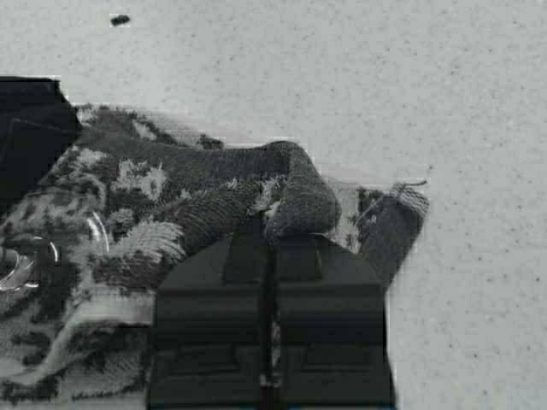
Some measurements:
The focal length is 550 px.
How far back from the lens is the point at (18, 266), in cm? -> 20.5
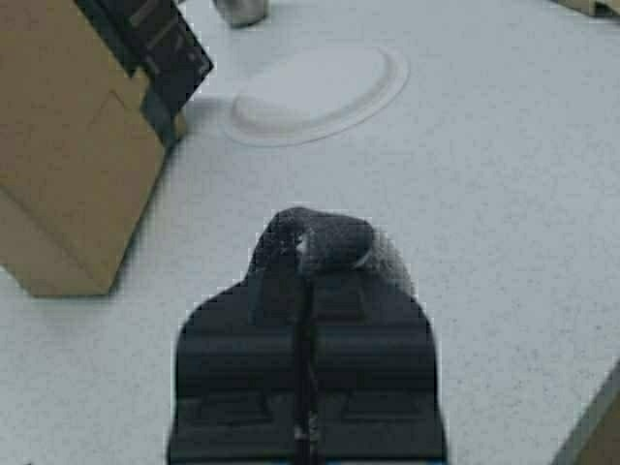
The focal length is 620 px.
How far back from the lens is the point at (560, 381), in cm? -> 33.1
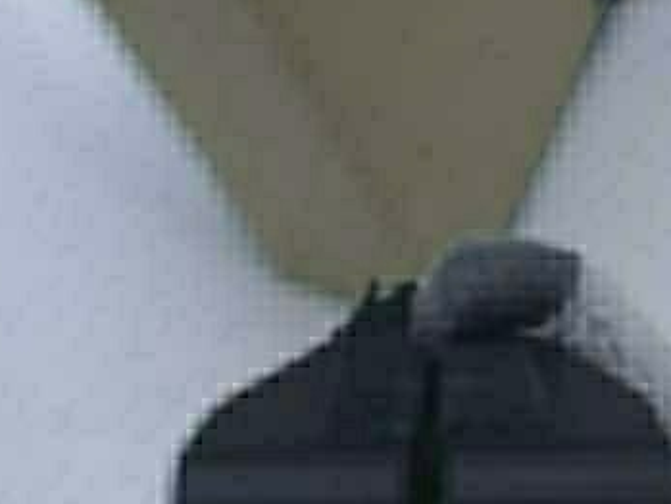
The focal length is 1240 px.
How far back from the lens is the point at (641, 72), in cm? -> 52.2
